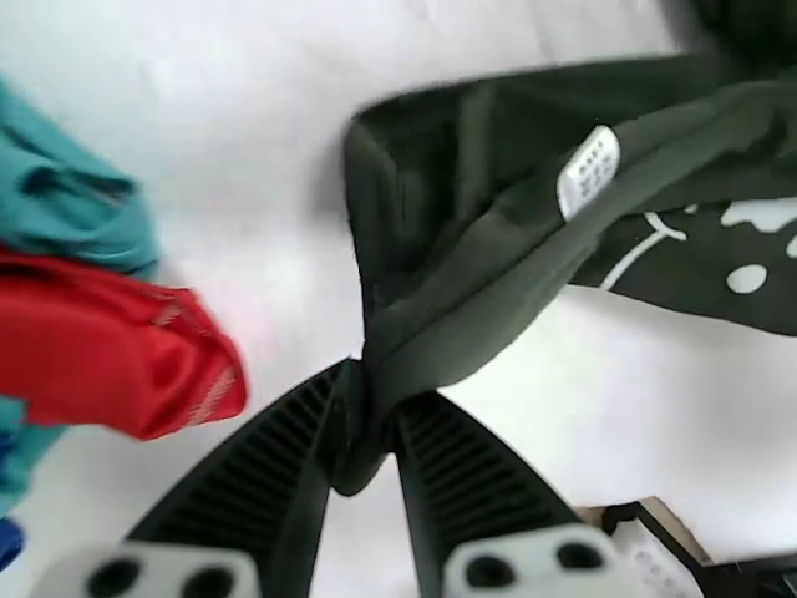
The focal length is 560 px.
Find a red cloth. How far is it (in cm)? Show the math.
Location: (117, 351)
Opposite edges: (109, 426), (129, 278)
Span in the image = sqrt((129 - 109)**2 + (426 - 278)**2) = 149 px
Real span ~ 5.0 cm
Distance from the camera = focal length * real span / span in the image = 560 * 5.0 / 149 = 18.8 cm
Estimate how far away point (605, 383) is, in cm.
22.8
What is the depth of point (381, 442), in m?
0.126
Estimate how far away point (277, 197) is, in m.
0.198
